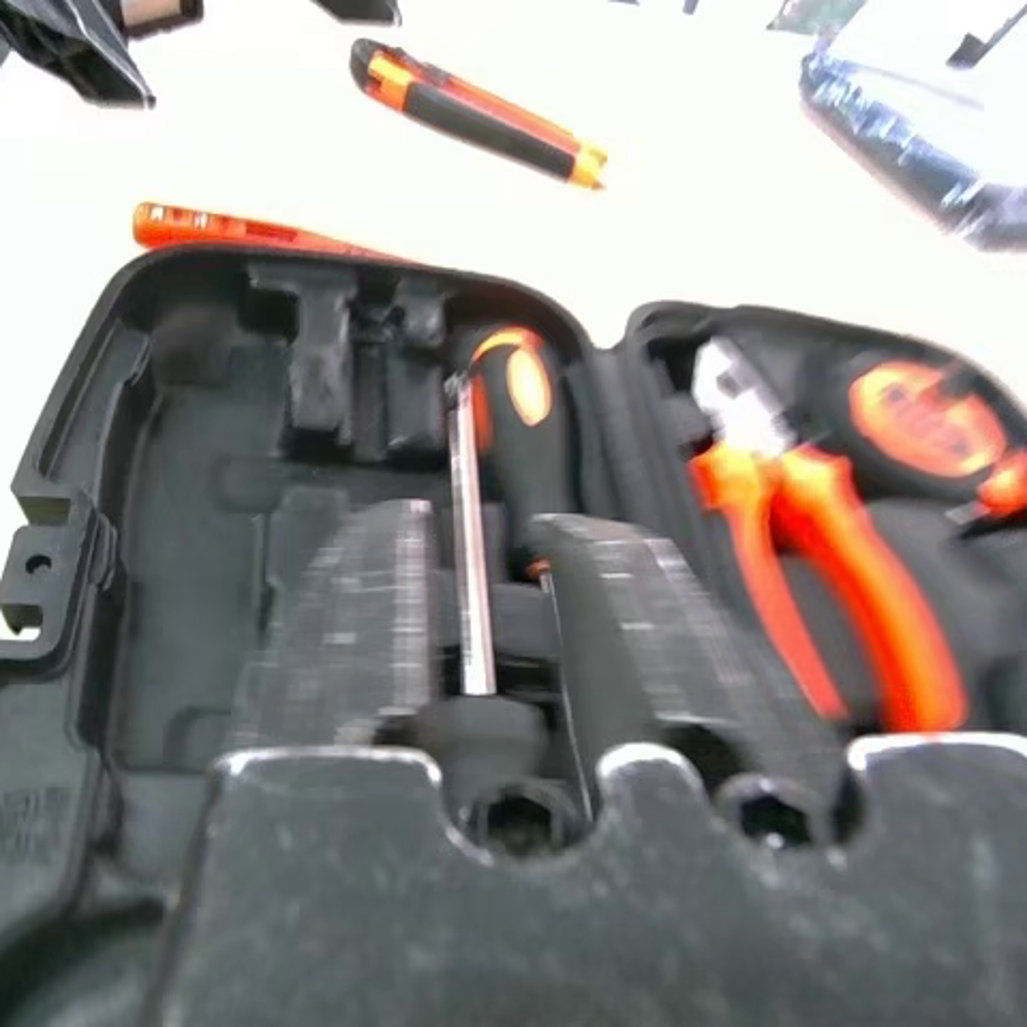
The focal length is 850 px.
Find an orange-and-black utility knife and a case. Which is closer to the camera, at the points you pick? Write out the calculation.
Orange-and-black utility knife: pixel (428, 95), depth ≈ 38.8 cm
Case: pixel (715, 824), depth ≈ 5.4 cm
Comparison: 5.4 < 38.8
Closer: case
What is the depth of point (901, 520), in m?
0.232
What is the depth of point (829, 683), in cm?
19.2
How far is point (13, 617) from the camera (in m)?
0.165
